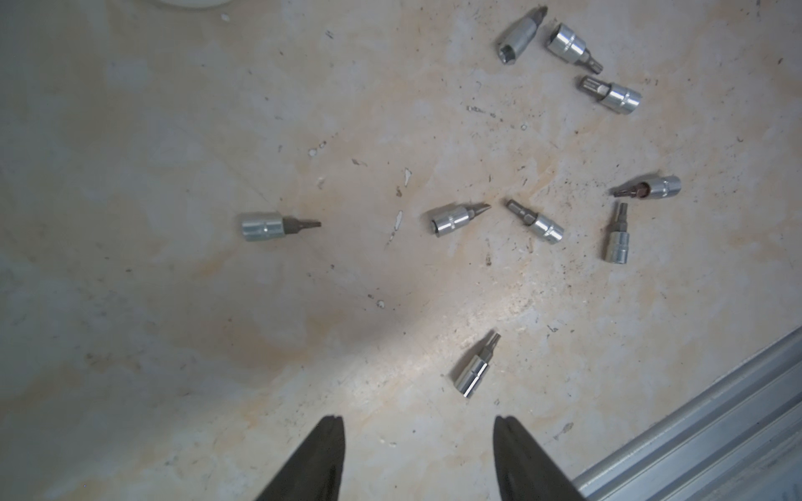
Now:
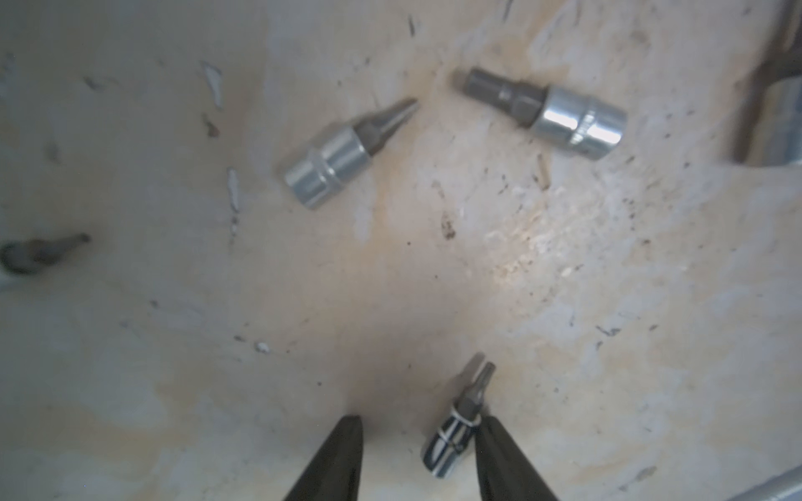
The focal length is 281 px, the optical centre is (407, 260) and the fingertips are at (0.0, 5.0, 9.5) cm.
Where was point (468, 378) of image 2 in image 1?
[485, 343]
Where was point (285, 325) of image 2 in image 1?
[398, 293]
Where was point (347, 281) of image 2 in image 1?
[437, 276]
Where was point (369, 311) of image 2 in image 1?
[443, 295]
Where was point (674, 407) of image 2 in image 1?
[582, 382]
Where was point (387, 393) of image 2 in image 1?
[439, 346]
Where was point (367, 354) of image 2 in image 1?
[435, 319]
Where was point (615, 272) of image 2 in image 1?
[556, 298]
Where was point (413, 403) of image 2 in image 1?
[451, 355]
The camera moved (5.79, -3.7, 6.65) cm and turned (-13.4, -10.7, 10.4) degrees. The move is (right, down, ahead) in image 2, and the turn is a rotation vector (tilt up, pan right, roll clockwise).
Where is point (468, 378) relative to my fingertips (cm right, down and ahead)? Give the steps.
Match in image 1: (485, 343)
Lens distortion: small
With the camera's turn undone = (485, 343) rotated by (13.4, 10.7, -10.4) degrees = (550, 258)
Parallax in y = 258 - 378 = -120 px
Pixels from centre = 258 - 260 = -2 px
Depth = (focal length * move down - pixels from centre * move ahead) / parallax = (281 * (-3.7) - (-2) * 6.65) / (-120) = (-1039.7 - (-13.3)) / (-120) = -1026.4 / (-120) = 8.6 cm
Right of the camera: about 1.9 cm
Down from the camera: about 3.4 cm
From the fingertips = (right, down, depth) - fingertips = (1.9, 3.4, 8.6) - (0.0, 5.0, 9.5) = (1.9, -1.6, -0.9) cm
Between the fingers? no
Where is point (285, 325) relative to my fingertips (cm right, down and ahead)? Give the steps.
Match in image 1: (398, 293)
Lens distortion: small
With the camera's turn undone = (398, 293) rotated by (13.4, 10.7, -10.4) degrees = (451, 223)
Parallax in x = 451 - 285 = 166 px
Pixels from centre = 451 - 407 = 44 px
Depth = (focal length * move right - pixels from centre * move ahead) / parallax = (281 * 5.79 - 44 * 6.65) / 166 = (1626.99 - 292.6) / 166 = 1334.39 / 166 = 8.0 cm
Right of the camera = (x - centre x) * depth / focal length = (285 - 407) * 8.0 / 281 = -3.5 cm
Down from the camera = (y - centre y) * depth / focal length = (325 - 260) * 8.0 / 281 = 1.9 cm
From the fingertips = (right, down, depth) - fingertips = (-3.5, 1.9, 8.0) - (0.0, 5.0, 9.5) = (-3.5, -3.1, -1.5) cm
Between the fingers? no
